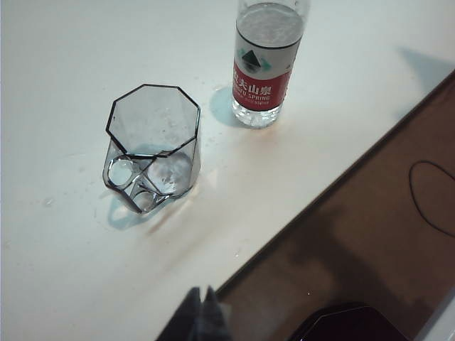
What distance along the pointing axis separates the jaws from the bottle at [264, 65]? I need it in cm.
27

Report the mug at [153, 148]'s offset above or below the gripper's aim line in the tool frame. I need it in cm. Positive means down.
8

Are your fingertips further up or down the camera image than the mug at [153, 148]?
down

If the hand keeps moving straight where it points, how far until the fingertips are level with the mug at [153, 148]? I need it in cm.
28

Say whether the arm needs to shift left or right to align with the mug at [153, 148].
left

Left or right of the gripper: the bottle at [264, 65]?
right

